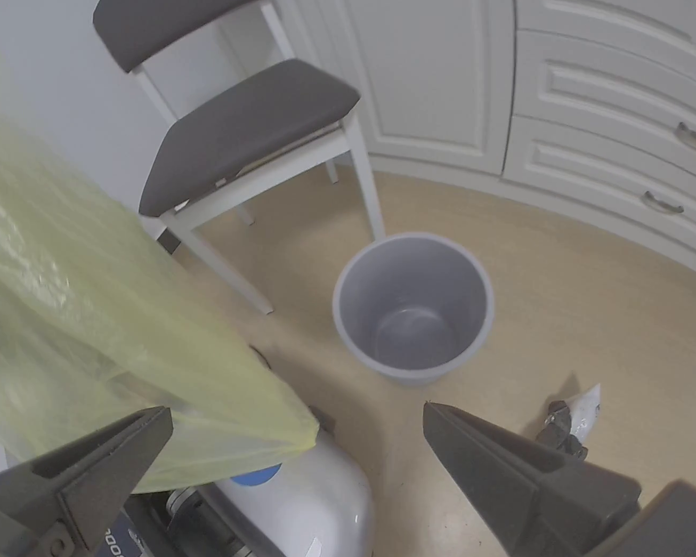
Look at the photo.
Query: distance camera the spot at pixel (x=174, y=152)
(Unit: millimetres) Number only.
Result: 411
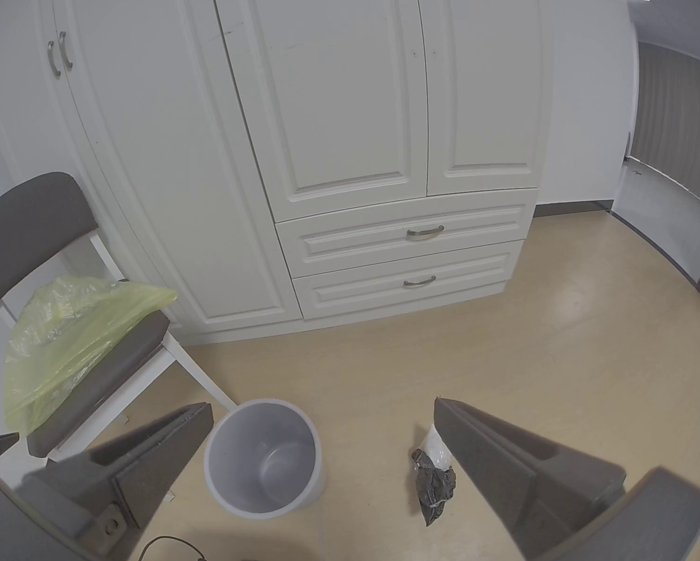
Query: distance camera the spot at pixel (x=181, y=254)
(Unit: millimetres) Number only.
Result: 585
